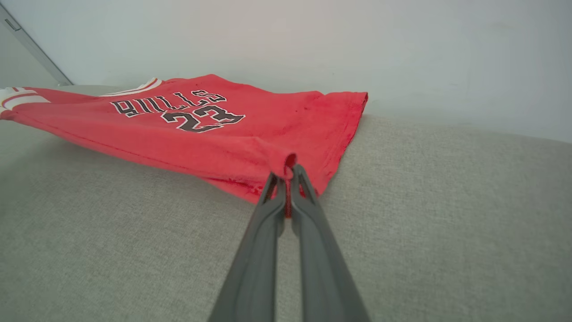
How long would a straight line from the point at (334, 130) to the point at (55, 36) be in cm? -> 88.6
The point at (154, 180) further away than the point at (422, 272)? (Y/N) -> Y.
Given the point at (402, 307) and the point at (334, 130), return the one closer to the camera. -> point at (402, 307)
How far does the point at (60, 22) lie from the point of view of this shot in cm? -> 56.2
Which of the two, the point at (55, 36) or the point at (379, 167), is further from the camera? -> point at (55, 36)
